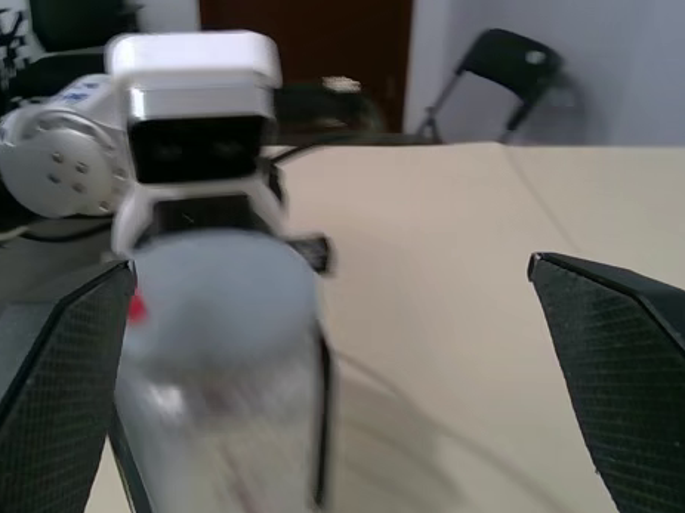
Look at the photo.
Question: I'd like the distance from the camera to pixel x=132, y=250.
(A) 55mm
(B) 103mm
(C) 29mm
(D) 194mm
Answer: (D) 194mm

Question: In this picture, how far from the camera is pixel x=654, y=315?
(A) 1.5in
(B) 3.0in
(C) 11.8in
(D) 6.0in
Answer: (B) 3.0in

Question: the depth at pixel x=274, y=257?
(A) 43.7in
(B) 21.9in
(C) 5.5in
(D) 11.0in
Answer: (C) 5.5in

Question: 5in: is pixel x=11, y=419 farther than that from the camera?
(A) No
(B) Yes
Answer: (A) No

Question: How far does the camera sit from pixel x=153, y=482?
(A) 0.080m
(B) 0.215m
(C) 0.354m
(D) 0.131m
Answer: (D) 0.131m

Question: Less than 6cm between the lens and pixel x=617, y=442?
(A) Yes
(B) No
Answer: (B) No

